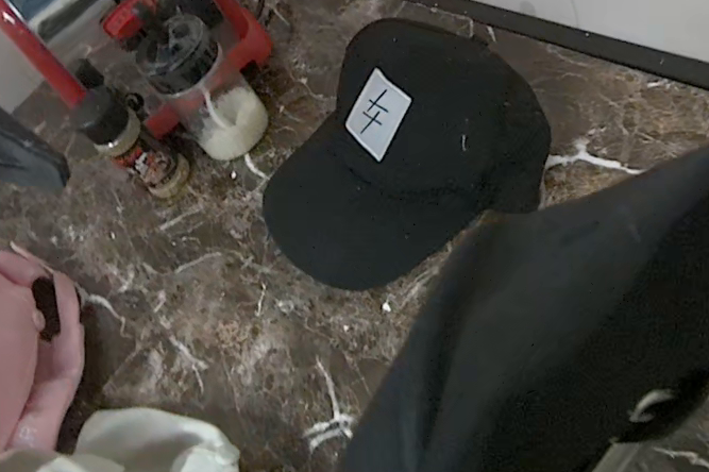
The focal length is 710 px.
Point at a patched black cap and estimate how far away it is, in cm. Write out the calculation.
Pixel: (401, 149)
Edges: (345, 289), (489, 47)
Apparent span = √((489 - 345)² + (289 - 47)²) = 282 px
True span ≈ 18.9 cm
Depth = focal length × true span / apparent span = 710 × 18.9 / 282 = 47.6 cm
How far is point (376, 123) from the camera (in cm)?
51.7
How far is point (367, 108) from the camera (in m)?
0.526
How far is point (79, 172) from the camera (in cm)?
70.4
